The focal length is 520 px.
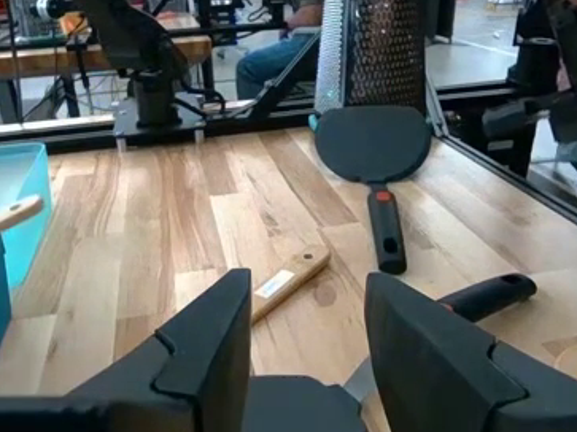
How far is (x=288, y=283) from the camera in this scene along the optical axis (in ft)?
1.296

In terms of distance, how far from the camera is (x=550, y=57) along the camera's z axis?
2.770 feet

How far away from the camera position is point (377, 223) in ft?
1.503

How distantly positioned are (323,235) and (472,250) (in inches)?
5.10

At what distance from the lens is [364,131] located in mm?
607

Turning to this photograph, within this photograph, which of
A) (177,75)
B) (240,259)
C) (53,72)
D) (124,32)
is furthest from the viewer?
(53,72)

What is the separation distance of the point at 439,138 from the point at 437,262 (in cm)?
32.3

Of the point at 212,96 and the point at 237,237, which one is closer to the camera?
the point at 237,237

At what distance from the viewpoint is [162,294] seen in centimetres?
40.1

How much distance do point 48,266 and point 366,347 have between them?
0.286 meters

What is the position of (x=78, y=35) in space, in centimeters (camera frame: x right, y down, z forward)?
(-76.6, -65.7, 183.4)

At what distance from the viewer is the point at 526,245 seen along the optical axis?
1.477ft

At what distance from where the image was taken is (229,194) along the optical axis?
56.6cm

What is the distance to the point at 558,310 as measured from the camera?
369mm

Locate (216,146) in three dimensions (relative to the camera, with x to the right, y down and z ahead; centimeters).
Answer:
(-10.0, -9.6, 71.3)

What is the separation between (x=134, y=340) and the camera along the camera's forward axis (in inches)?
13.91

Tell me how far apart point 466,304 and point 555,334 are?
0.203 ft

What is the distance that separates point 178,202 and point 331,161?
7.04 inches

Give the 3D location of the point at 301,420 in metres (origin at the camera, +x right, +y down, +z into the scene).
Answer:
(0.006, 0.110, 0.278)

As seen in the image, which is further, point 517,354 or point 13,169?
point 13,169

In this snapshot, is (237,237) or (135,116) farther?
(135,116)

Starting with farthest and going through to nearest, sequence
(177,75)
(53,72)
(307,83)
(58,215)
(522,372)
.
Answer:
(53,72) > (307,83) > (177,75) > (58,215) > (522,372)

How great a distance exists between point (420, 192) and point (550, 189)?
0.136 m
